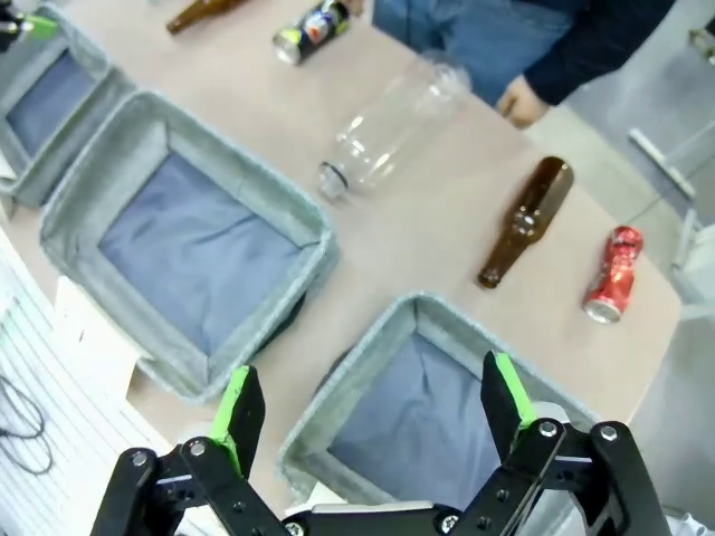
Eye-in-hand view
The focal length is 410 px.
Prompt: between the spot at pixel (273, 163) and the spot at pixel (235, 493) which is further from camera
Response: That would be the spot at pixel (273, 163).

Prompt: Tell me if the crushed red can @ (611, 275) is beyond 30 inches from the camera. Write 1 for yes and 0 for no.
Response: 0

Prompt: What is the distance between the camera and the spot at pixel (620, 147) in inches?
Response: The depth is 64.7 inches.

